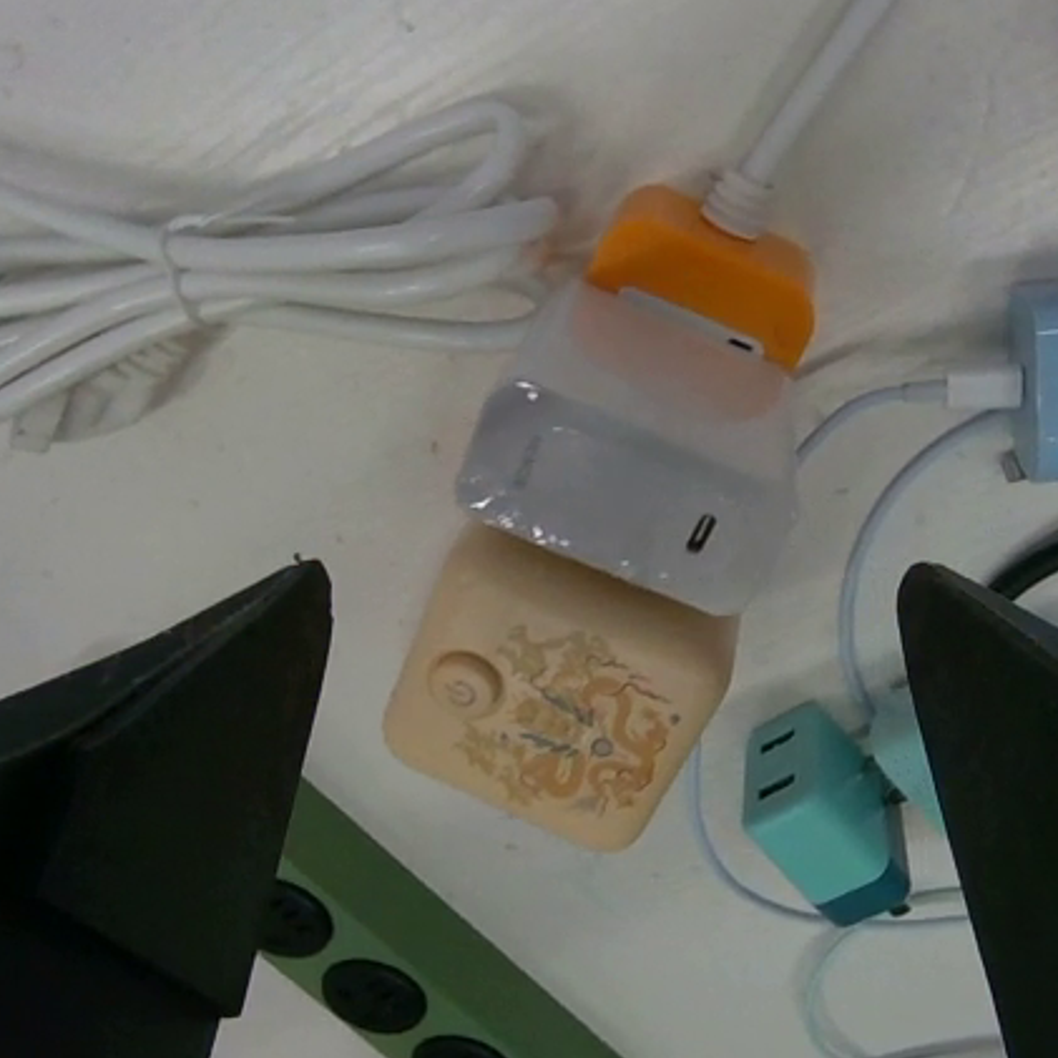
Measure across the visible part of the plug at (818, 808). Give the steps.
Actual size ≈ 6.0 cm
Endpoints: (753, 731), (902, 905)
Size in pixels = √((902 − 753)² + (905 − 731)²) = 229 px
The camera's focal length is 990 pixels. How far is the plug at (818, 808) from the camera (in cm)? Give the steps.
Depth = focal length × actual size ÷ size in pixels = 990 × 6.0 ÷ 229 = 25.9 cm
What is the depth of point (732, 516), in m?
0.165
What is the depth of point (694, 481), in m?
0.163
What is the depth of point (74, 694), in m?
0.094
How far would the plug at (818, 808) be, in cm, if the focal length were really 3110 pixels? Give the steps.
Depth = focal length × actual size ÷ size in pixels = 3110 × 6.0 ÷ 229 = 81.5 cm
